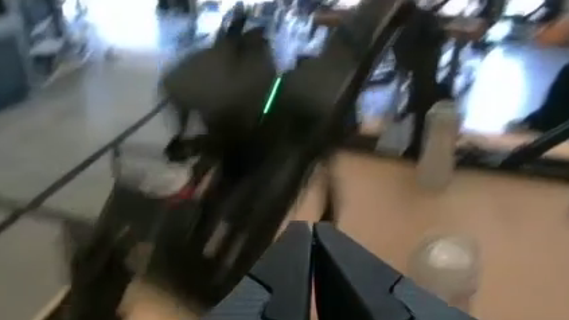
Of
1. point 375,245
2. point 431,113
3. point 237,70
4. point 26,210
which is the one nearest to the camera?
point 237,70

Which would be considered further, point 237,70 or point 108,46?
point 108,46

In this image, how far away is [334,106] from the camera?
0.886ft

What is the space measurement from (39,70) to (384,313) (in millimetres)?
4431

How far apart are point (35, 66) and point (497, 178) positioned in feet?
12.981

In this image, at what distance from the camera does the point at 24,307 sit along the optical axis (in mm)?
1557

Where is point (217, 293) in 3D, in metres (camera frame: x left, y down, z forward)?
(0.037, 0.073, 0.233)

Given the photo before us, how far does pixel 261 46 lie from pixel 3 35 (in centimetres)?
361.4

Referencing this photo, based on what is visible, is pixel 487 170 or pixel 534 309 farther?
pixel 487 170

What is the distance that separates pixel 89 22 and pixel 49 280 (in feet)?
10.665

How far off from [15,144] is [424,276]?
3.017 metres

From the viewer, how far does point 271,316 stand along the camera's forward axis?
0.061m

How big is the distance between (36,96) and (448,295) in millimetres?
3941

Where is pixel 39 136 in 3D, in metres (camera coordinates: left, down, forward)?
(1.660, -0.159, 2.878)

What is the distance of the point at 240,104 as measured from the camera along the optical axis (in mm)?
231

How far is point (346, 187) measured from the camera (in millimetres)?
732

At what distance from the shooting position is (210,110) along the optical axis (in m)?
0.227

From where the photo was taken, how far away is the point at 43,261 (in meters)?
1.779

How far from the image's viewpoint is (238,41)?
24.3 centimetres

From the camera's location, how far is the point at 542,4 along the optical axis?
363.6 centimetres

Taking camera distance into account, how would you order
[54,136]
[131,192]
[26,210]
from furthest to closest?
[54,136] → [26,210] → [131,192]

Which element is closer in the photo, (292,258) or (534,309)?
(292,258)

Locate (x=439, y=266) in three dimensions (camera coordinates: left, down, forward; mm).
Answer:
(-137, 96, 391)
